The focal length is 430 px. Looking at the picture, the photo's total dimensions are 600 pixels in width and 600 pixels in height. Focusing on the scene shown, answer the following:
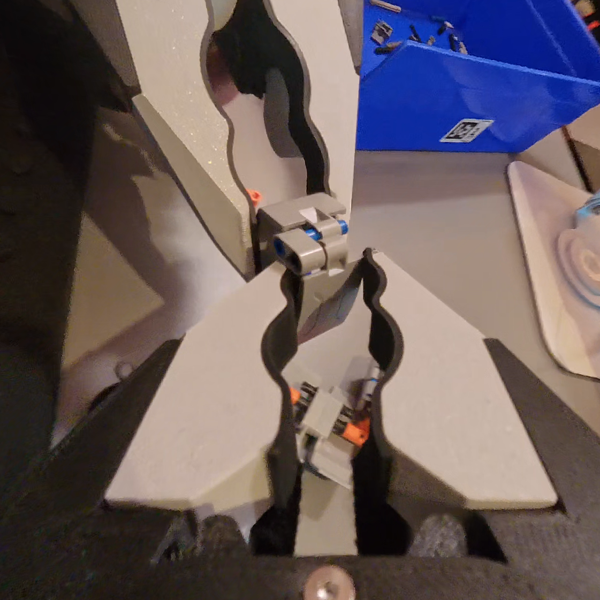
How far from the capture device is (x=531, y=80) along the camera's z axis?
297 mm

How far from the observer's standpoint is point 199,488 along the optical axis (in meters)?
0.07

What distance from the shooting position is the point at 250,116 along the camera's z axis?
11.89 inches

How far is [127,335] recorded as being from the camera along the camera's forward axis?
21.2 centimetres

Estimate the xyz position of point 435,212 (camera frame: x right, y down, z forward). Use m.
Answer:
(0.113, -0.072, 0.346)

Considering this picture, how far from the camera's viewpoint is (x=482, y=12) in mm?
456

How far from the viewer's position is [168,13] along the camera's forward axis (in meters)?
0.13

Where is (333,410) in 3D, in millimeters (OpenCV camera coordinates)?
(19, 58, 224)

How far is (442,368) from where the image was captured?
0.277 feet

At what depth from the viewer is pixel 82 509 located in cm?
6.4

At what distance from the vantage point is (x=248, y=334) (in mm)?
96
